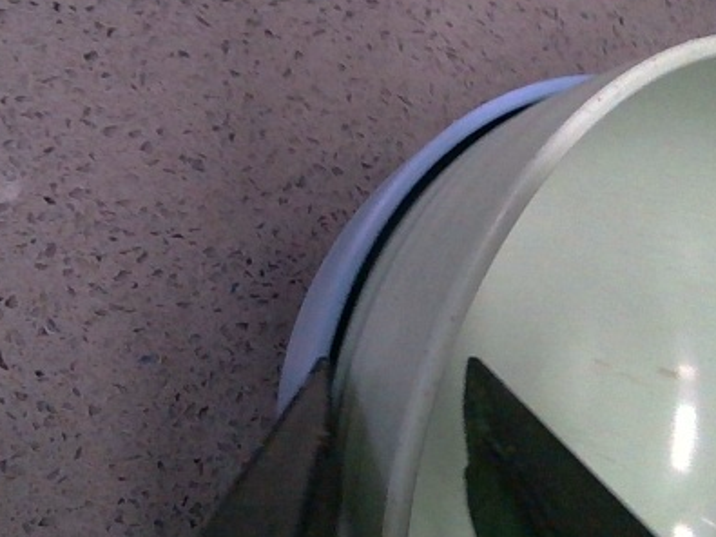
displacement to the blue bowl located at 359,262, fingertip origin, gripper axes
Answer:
left by 0.2 cm / up by 0.8 cm / forward by 1.7 cm
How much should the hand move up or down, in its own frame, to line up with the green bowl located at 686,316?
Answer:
down by 3.5 cm
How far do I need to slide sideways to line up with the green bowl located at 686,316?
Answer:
right by 7.7 cm
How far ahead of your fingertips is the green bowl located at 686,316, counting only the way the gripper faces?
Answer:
approx. 5.8 cm
